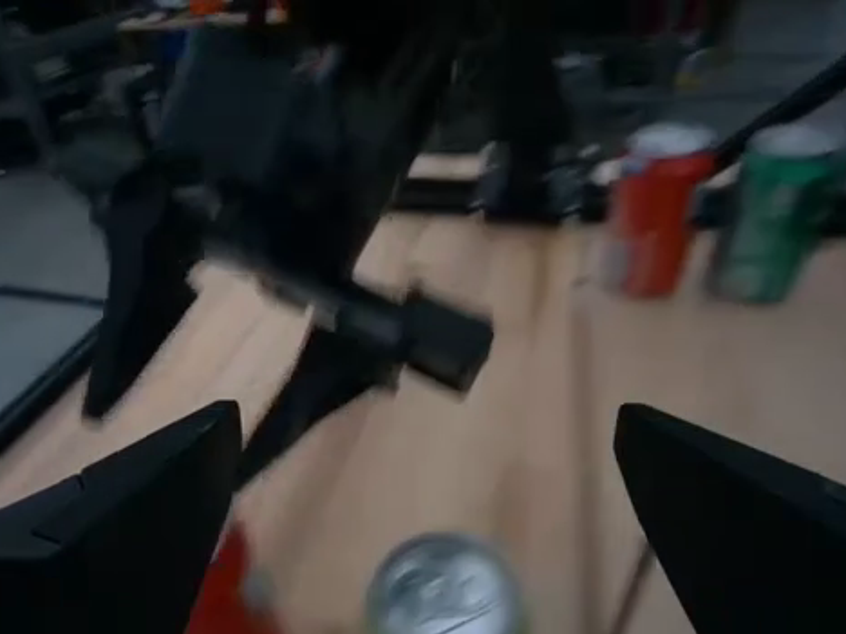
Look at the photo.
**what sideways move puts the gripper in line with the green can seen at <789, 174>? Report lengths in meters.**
Should be 0.269m to the right.

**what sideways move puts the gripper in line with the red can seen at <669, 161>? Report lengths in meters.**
Should be 0.194m to the right.

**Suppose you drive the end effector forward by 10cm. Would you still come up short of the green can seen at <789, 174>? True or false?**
True

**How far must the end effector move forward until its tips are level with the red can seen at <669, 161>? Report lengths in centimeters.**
Estimated 33.6cm.

